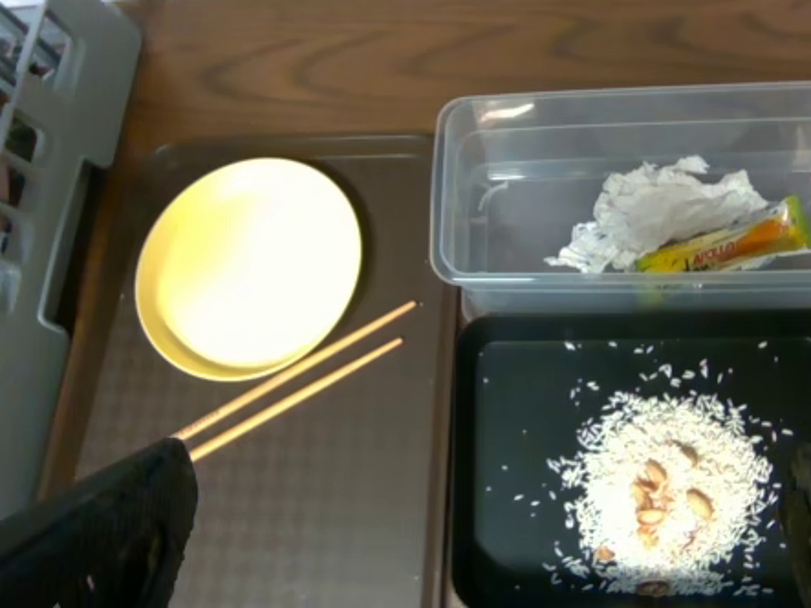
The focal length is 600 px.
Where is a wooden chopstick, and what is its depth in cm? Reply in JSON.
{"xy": [288, 403], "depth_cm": 44.2}
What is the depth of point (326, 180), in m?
0.488
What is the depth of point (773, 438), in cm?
39.7
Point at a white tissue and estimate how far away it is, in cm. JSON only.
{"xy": [658, 206], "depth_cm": 43.9}
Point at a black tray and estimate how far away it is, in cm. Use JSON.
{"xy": [804, 378], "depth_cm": 40.9}
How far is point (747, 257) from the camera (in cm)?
41.6
